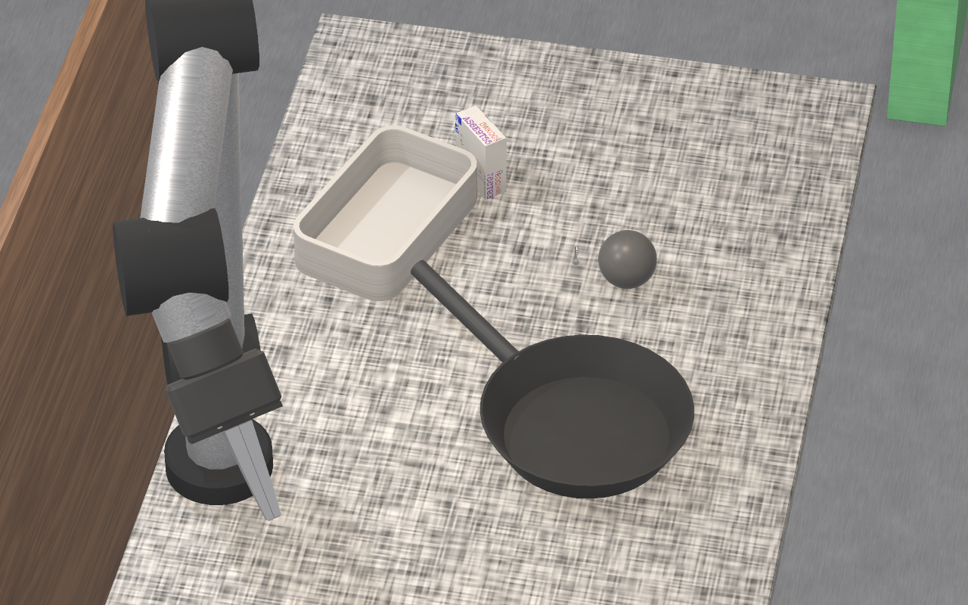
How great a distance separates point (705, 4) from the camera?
6378 mm

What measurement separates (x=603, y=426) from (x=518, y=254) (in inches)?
12.01

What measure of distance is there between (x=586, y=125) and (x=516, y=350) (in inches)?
17.80

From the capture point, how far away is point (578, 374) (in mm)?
4695

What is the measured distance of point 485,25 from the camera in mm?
6341

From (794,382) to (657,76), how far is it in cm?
55.9

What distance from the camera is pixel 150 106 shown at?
5.10 meters

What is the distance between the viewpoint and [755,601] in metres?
4.45

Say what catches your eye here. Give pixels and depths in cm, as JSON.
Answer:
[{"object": "box", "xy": [484, 150], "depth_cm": 487.0}, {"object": "bin", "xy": [385, 212], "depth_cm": 490.1}]

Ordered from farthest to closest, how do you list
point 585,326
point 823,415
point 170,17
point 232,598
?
point 823,415
point 585,326
point 232,598
point 170,17

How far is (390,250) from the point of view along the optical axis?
4853mm

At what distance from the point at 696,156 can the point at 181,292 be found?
1.18 m

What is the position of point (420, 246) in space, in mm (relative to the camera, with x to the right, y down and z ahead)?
(-75, -65, 4809)

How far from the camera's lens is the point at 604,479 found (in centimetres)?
457.8

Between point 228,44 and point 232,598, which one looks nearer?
point 228,44

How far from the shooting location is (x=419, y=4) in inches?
251.07

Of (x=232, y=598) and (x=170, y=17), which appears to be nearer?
(x=170, y=17)

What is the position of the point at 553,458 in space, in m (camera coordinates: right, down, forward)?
(0.077, 0.174, 4.601)
